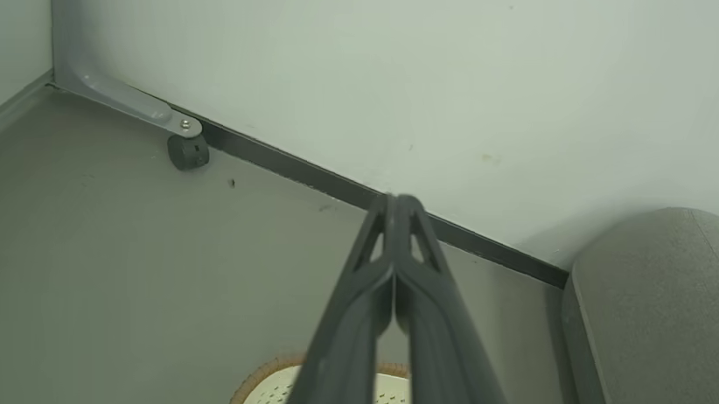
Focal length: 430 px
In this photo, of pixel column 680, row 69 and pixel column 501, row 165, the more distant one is pixel column 501, row 165.
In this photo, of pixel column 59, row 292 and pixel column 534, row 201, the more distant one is pixel column 534, row 201.
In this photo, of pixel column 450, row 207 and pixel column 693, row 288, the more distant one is pixel column 450, row 207.
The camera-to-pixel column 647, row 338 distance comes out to 542mm.
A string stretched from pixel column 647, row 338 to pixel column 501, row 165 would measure 319mm.
